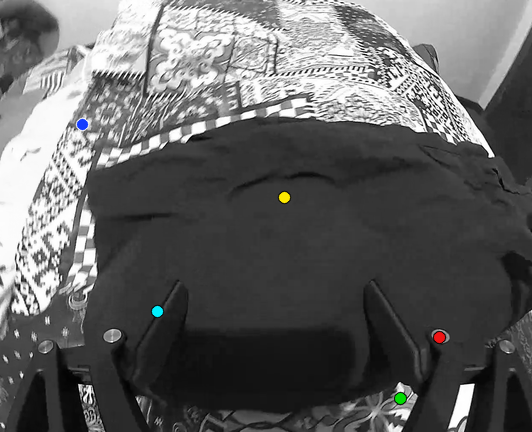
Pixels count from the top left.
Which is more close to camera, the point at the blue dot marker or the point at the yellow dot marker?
the point at the yellow dot marker

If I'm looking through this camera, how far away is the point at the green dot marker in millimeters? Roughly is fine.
about 119 mm

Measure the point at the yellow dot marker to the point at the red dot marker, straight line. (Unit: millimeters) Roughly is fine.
about 103 mm

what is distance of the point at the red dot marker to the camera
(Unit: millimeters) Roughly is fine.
about 64 mm

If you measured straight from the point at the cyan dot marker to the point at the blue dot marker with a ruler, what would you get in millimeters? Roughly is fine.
about 344 mm

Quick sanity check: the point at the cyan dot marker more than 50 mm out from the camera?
yes

